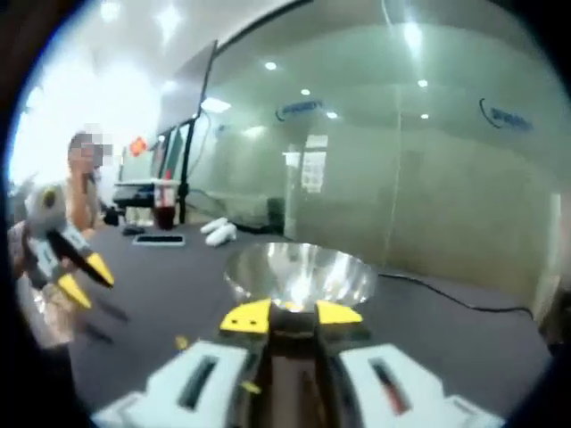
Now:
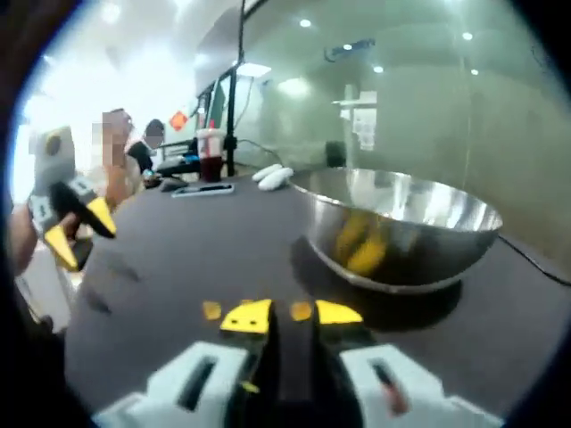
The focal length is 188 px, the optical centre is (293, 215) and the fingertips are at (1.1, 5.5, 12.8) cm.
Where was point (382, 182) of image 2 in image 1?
[295, 257]
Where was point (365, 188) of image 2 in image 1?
[282, 262]
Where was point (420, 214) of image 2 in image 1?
[322, 281]
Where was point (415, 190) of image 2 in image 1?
[320, 264]
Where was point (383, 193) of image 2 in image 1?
[295, 266]
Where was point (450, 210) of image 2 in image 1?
[344, 280]
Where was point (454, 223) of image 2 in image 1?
[345, 292]
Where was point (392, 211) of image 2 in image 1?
[300, 280]
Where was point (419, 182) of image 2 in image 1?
[326, 253]
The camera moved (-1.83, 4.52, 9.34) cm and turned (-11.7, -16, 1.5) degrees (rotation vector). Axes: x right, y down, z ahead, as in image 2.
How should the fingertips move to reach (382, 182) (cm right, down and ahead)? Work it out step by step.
Same point in image 1: (295, 257)
Lens distortion: too large to triangulate
Estimated depth ≈ 22.5 cm
Right of the camera ≈ 11.7 cm
Down from the camera ≈ -4.4 cm
Offset = (right, down, depth) − fingertips = (11.7, -4.4, 22.5) − (1.1, 5.5, 12.8) = (10.6, -9.9, 9.7) cm
Would closing now pinch that exact spot? no
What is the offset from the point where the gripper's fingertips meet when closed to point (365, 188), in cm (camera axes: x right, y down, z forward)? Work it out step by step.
Same point in image 1: (282, 262)
Lens distortion: too large to triangulate
Estimated depth ≈ 22.1 cm
Right of the camera ≈ 9.0 cm
Down from the camera ≈ -3.4 cm
Offset = (right, down, depth) − fingertips = (9.0, -3.4, 22.1) − (1.1, 5.5, 12.8) = (7.9, -8.9, 9.3) cm
Would closing now pinch that exact spot? no
